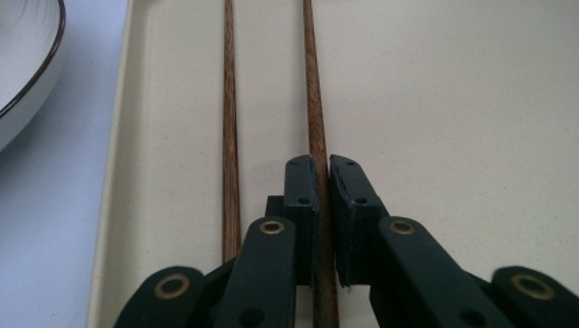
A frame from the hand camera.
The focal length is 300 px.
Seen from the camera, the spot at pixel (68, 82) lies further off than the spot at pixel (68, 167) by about 24 millimeters.
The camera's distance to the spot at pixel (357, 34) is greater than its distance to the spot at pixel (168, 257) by 74 millimeters.
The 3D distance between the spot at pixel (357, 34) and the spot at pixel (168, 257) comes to 153 millimeters.
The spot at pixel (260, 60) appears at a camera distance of 155 millimeters.
